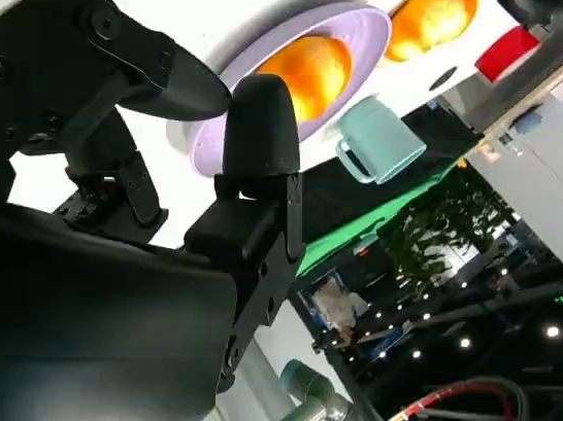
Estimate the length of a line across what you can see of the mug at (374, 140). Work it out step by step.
True size ~ 9.5 cm
Edge pixels: (347, 168), (399, 117)
Size in pixels = sqrt((399 - 347)**2 + (168 - 117)**2) = 73 px
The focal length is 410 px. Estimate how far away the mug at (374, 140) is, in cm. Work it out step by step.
Depth = focal length * true size / size in pixels = 410 * 9.5 / 73 = 53.4 cm
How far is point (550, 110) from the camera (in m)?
2.163
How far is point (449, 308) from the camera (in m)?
4.383
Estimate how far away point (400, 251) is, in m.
4.153
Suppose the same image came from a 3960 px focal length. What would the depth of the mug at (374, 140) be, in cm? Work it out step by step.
Depth = focal length * true size / size in pixels = 3960 * 9.5 / 73 = 515.3 cm
